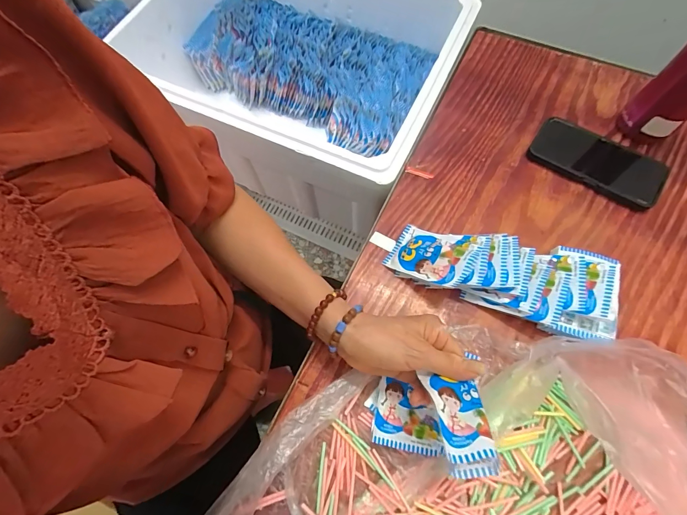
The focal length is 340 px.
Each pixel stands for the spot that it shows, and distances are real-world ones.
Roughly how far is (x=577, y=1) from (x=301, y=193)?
0.586m

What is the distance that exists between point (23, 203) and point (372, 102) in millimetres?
616

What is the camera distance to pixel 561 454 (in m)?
0.349

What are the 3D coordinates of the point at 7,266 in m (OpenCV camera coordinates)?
(-0.167, 0.005, 0.170)

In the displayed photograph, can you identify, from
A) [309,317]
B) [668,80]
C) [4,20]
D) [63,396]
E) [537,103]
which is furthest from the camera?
[537,103]

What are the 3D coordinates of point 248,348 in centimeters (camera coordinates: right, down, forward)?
(-12.1, 11.6, 43.6)

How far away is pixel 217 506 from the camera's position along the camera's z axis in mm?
321

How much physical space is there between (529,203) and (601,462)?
0.304m

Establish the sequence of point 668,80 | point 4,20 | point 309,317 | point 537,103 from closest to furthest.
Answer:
point 4,20 → point 309,317 → point 668,80 → point 537,103

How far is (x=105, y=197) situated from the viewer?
19.6 cm

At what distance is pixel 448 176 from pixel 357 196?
0.461 feet

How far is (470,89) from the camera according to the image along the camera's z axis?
544 mm

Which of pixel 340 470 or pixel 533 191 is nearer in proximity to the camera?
pixel 340 470

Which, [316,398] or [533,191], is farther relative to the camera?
[533,191]

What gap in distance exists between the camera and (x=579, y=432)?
35.5cm

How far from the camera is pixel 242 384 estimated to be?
0.414 metres

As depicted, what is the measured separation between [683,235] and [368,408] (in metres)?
0.451

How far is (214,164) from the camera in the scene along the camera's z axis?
1.116 feet

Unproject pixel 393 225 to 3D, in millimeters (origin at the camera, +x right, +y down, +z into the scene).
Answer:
(68, -43, 459)

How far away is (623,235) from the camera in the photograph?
17.24 inches

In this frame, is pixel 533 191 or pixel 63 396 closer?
pixel 63 396

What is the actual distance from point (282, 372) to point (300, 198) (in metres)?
0.338

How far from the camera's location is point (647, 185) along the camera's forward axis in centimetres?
47.1
